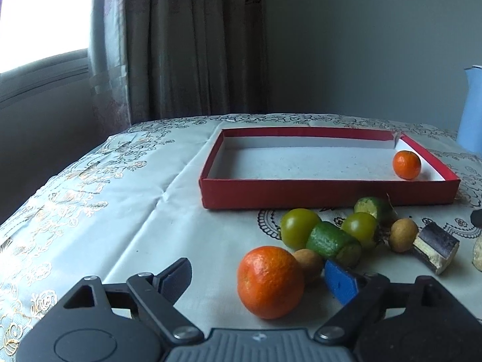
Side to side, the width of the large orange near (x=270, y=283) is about 4 centimetres.
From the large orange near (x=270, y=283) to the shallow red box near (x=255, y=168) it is 22 centimetres.
